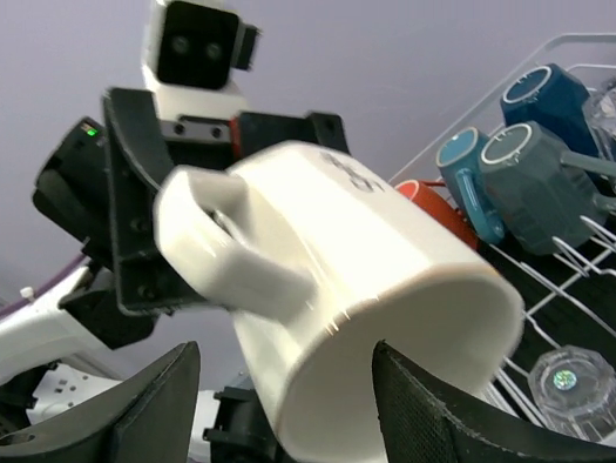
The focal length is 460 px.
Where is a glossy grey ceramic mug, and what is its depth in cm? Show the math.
Location: (540, 190)
Opposite edges: (511, 126), (582, 215)
Size in the image = √((582 - 511)² + (215 - 126)²) = 114 px
Real size ≈ 10.2 cm
Distance from the camera = focal length · real size / size in the image = 460 · 10.2 / 114 = 41.2 cm
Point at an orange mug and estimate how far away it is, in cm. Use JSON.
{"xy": [420, 190], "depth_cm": 49.4}
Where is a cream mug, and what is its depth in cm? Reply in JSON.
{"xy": [326, 264], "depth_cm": 12.2}
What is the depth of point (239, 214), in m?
0.151
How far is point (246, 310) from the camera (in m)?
0.124
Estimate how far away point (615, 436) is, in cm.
22.6
